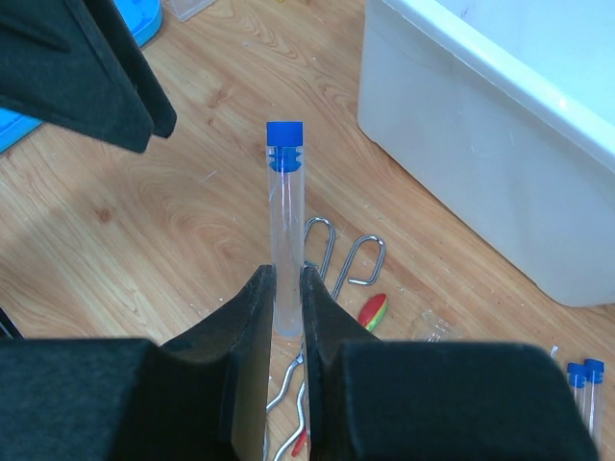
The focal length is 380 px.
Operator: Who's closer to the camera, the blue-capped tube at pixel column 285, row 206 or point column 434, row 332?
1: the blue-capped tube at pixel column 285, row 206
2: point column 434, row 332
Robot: 1
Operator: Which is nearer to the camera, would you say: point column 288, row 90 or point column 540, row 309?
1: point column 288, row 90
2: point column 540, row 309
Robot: 2
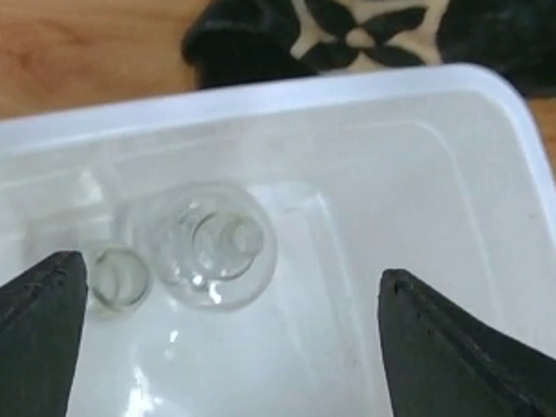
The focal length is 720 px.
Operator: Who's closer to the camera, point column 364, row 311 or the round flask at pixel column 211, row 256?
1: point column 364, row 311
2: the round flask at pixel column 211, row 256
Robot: 2
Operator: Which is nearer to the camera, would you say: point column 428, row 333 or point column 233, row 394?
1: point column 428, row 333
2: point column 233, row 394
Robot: 1
